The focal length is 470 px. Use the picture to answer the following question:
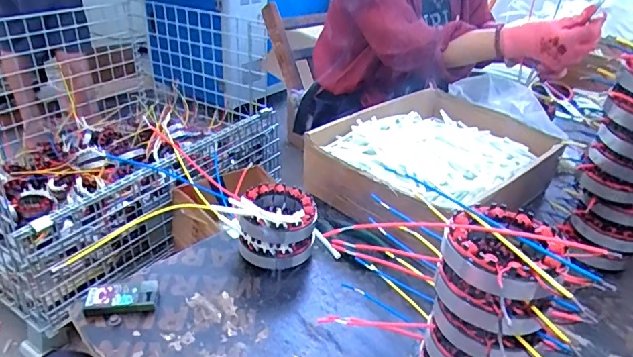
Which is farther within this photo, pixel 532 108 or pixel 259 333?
pixel 532 108

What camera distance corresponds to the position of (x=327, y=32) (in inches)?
43.09

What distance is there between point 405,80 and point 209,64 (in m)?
0.803

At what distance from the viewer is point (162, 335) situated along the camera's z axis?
0.452 metres

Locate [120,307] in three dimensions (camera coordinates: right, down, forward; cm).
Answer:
(-19.5, 12.8, 47.0)

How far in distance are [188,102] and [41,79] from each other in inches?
17.48

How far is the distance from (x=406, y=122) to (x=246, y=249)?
34.4cm

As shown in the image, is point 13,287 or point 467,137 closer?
point 467,137

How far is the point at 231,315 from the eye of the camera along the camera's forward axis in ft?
1.574

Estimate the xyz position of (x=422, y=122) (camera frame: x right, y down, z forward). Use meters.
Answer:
(0.171, -0.090, 0.761)

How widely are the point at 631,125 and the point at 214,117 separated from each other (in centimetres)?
127.6

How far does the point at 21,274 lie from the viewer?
3.252ft

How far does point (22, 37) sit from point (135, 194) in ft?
2.493

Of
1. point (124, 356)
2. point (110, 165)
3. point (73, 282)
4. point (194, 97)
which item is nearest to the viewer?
point (124, 356)

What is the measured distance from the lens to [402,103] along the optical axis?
77.0 centimetres

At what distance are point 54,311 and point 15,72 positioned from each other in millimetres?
774

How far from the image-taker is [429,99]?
2.589ft

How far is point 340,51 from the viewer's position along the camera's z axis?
3.541 feet

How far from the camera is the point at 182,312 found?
0.477 meters

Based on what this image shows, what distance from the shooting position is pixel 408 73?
36.44 inches

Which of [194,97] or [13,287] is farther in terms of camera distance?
[194,97]

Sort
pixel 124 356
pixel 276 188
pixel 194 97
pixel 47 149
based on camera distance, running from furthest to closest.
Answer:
pixel 194 97, pixel 47 149, pixel 276 188, pixel 124 356

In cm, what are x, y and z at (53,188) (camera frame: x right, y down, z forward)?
(-68.1, 2.5, 122.4)
